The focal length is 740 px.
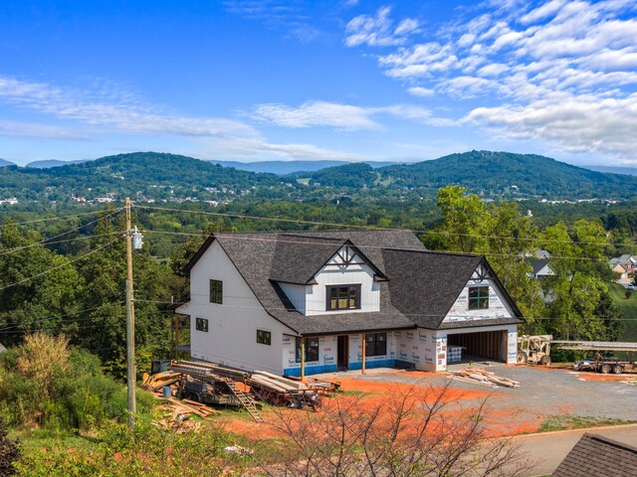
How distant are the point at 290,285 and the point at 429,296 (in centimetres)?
803

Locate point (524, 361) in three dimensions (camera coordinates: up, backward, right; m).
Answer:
(-7.59, -45.94, 12.69)

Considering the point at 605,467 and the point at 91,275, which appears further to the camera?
the point at 91,275

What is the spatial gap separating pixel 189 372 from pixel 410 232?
2155 centimetres

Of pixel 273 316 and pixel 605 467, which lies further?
pixel 273 316

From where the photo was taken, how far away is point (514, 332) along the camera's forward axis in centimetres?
4366

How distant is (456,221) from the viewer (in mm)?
60281

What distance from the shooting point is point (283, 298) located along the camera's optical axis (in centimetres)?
3991

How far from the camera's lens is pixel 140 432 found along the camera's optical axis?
53.9ft

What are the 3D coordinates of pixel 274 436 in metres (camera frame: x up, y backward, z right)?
(-7.34, -27.52, -1.64)

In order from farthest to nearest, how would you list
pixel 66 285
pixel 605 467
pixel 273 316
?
pixel 66 285 → pixel 273 316 → pixel 605 467

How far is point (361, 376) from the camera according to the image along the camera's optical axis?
3859 centimetres

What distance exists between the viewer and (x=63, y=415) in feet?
92.1

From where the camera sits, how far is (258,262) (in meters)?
41.8

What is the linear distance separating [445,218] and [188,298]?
82.6ft

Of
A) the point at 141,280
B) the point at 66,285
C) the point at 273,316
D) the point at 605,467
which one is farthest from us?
the point at 66,285

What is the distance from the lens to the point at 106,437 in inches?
648

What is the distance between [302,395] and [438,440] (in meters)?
17.9

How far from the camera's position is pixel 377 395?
3406 centimetres

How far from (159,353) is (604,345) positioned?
30386 mm

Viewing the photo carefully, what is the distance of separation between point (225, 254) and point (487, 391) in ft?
52.0

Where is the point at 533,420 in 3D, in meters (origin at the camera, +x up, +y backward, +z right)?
(-7.47, -30.44, 8.82)

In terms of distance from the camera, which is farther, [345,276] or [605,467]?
[345,276]
